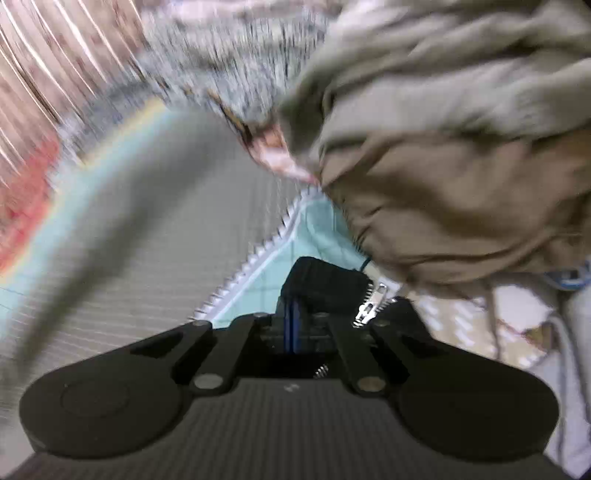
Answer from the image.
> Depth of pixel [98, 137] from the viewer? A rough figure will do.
35 cm
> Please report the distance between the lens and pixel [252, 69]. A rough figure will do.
34 cm
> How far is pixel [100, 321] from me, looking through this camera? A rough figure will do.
24 cm
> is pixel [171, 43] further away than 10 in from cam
Yes
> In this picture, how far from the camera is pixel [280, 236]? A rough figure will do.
23 cm
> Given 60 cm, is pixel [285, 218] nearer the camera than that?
Yes
